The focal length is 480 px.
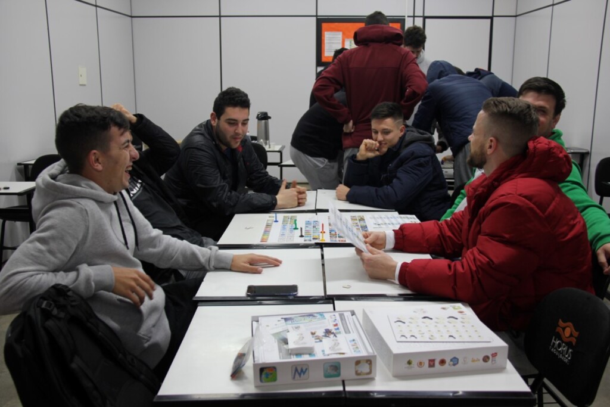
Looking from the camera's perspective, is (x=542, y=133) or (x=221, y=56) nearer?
(x=542, y=133)

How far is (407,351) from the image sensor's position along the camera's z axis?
3.34 ft

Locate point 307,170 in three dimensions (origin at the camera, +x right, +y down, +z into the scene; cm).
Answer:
(2, -26, 374)

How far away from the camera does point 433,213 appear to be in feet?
8.79

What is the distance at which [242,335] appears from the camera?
1.23m

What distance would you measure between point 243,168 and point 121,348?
6.25ft

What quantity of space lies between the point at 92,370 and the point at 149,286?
0.33 meters

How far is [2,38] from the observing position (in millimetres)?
3602

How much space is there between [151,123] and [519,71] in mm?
5099

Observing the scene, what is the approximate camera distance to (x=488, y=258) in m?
1.36

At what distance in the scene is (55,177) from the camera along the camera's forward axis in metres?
1.37

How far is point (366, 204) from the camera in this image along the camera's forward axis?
2.71 m

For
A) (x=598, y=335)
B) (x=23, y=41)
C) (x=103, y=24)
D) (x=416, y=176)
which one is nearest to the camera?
(x=598, y=335)

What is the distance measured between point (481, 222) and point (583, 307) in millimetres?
362

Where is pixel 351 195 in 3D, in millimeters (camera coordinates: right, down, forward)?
(264, -44, 2758)

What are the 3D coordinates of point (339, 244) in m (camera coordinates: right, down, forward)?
(0.14, 0.16, 1.95)

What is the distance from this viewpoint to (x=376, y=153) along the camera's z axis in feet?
9.38

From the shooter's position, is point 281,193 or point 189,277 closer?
point 189,277

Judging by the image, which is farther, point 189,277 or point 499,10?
point 499,10

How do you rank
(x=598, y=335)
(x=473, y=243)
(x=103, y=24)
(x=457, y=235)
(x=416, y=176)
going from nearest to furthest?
(x=598, y=335) → (x=473, y=243) → (x=457, y=235) → (x=416, y=176) → (x=103, y=24)

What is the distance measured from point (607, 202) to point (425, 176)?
2383 millimetres

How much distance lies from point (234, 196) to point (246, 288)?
1.12 meters

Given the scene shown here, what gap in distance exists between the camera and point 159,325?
1.45m
